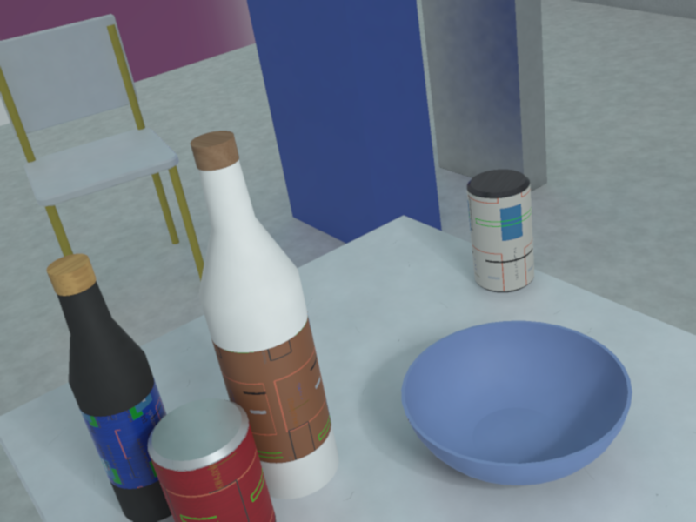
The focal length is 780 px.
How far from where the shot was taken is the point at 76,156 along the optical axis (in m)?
2.577

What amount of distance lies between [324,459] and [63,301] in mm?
242

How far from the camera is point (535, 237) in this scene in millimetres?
2558

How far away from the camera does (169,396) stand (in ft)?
2.579

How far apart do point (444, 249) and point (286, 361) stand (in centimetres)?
42.5

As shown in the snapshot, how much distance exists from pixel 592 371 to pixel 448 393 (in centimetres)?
12.4

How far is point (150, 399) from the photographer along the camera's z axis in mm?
603

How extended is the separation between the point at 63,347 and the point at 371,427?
1.956 meters

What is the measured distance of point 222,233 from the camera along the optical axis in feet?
1.787

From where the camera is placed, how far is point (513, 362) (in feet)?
2.315

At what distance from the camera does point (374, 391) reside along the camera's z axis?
74.2 centimetres

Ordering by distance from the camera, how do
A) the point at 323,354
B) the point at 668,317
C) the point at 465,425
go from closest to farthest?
the point at 465,425 → the point at 323,354 → the point at 668,317

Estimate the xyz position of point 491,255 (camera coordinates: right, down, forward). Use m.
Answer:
(0.154, -0.006, 0.830)

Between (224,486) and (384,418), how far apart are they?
0.653ft

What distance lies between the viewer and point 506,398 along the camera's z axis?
0.695m

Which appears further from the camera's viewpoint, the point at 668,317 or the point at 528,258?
the point at 668,317

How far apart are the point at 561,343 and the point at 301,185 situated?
2186 mm

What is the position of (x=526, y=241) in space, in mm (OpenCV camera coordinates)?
(190, -21, 828)

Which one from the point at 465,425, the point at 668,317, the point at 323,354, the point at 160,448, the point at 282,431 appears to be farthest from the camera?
the point at 668,317

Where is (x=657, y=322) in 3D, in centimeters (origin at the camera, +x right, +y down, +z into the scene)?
(30.5, 6.0, 76.6)

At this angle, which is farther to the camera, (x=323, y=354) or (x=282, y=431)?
(x=323, y=354)

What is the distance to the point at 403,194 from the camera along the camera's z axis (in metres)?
2.522

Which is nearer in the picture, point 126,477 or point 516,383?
point 126,477
